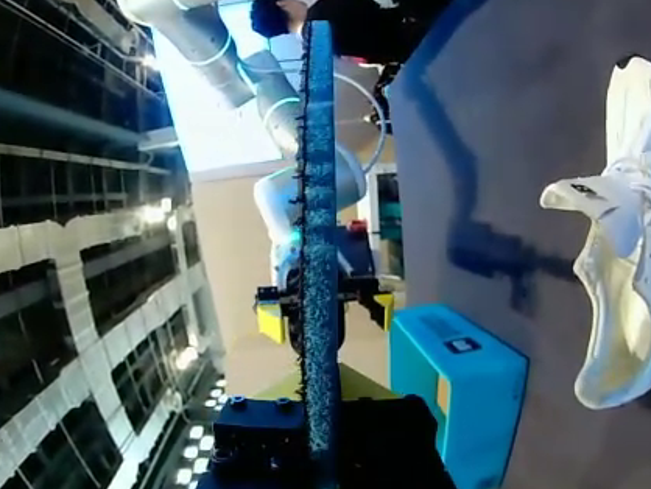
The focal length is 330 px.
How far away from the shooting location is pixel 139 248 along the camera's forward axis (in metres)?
5.395

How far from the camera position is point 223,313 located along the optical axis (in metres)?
2.639

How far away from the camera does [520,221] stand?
429 millimetres

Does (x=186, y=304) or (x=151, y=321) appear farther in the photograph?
(x=186, y=304)

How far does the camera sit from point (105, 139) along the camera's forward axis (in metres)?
4.445

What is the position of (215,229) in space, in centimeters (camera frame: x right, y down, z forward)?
(-82.6, -11.0, 238.7)

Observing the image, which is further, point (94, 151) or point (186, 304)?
point (186, 304)

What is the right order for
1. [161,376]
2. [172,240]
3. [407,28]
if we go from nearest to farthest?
[407,28], [161,376], [172,240]

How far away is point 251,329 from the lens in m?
2.701

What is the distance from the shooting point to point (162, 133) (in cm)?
566.0

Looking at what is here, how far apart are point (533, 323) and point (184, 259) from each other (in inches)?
275.71

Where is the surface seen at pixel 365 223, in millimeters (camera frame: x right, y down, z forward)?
(232, -122, 1914)

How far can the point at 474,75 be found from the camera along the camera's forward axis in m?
0.483

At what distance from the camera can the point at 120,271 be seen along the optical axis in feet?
15.938

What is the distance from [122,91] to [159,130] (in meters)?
1.164

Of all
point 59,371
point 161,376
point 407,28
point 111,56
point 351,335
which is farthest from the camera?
point 161,376

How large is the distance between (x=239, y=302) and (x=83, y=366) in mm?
3351

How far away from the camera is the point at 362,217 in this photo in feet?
6.573

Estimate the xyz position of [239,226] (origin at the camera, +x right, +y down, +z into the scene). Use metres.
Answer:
(-0.643, -0.132, 2.395)

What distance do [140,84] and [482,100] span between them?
6798 millimetres

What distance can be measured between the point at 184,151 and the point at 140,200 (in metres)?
4.396

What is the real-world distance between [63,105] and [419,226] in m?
5.302

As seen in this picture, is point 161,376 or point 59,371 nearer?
point 59,371
